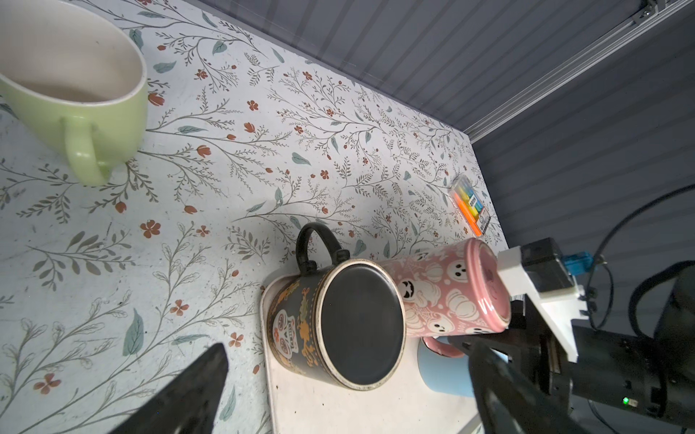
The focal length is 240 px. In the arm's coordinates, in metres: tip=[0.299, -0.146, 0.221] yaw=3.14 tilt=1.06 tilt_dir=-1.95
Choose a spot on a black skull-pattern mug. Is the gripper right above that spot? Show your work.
Black skull-pattern mug: at (336, 315)
Spot straight below the gripper: (233, 357)
Gap right in the image ≈ 0.054 m
Gap up in the image ≈ 0.028 m
Image right, in the arm's axes = (cos(yaw), sin(yaw)) = (cos(3.14), sin(3.14)) = (-1.000, 0.002)
Image up, in the arm's axes = (-sin(yaw), cos(yaw)) = (-0.002, -1.000)
Move = gap right × image right + gap up × image up = 0.054 × (-1.000, 0.002) + 0.028 × (-0.002, -1.000) = (-0.054, -0.028) m
New position = tip + move = (0.299, -0.146) + (-0.054, -0.028) = (0.245, -0.174) m
Distance to move = √((-0.054)² + (-0.028)²) = 0.061 m
Lined up (within 0.02 m)? 0.061 ≥ 0.02, so no
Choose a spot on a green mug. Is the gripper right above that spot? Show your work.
Green mug: at (73, 69)
Spot straight below the gripper: (233, 357)
Gap right in the image ≈ -0.180 m
Gap up in the image ≈ 0.205 m
Image right, in the arm's axes = (cos(yaw), sin(yaw)) = (cos(3.14), sin(3.14)) = (-1.000, 0.002)
Image up, in the arm's axes = (-sin(yaw), cos(yaw)) = (-0.002, -1.000)
Move = gap right × image right + gap up × image up = -0.180 × (-1.000, 0.002) + 0.205 × (-0.002, -1.000) = (0.180, -0.205) m
New position = tip + move = (0.299, -0.146) + (0.180, -0.205) = (0.479, -0.351) m
Distance to move = √(0.180² + (-0.205)²) = 0.273 m
Lined up (within 0.02 m)? 0.273 ≥ 0.02, so no
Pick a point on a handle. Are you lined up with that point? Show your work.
Handle: at (92, 172)
Spot straight below the gripper: (233, 357)
Gap right in the image ≈ -0.130 m
Gap up in the image ≈ 0.108 m
Image right, in the arm's axes = (cos(yaw), sin(yaw)) = (cos(3.14), sin(3.14)) = (-1.000, 0.002)
Image up, in the arm's axes = (-sin(yaw), cos(yaw)) = (-0.002, -1.000)
Move = gap right × image right + gap up × image up = -0.130 × (-1.000, 0.002) + 0.108 × (-0.002, -1.000) = (0.130, -0.108) m
New position = tip + move = (0.299, -0.146) + (0.130, -0.108) = (0.429, -0.254) m
Distance to move = √(0.130² + (-0.108)²) = 0.169 m
Lined up (within 0.02 m)? 0.169 ≥ 0.02, so no
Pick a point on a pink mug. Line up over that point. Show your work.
Pink mug: at (454, 294)
Spot straight below the gripper: (233, 357)
Gap right in the image ≈ 0.154 m
Gap up in the image ≈ 0.046 m
Image right, in the arm's axes = (cos(yaw), sin(yaw)) = (cos(3.14), sin(3.14)) = (-1.000, 0.002)
Image up, in the arm's axes = (-sin(yaw), cos(yaw)) = (-0.002, -1.000)
Move = gap right × image right + gap up × image up = 0.154 × (-1.000, 0.002) + 0.046 × (-0.002, -1.000) = (-0.154, -0.046) m
New position = tip + move = (0.299, -0.146) + (-0.154, -0.046) = (0.145, -0.192) m
Distance to move = √((-0.154)² + (-0.046)²) = 0.161 m
Lined up already (within 0.02 m)? 0.161 ≥ 0.02, so no
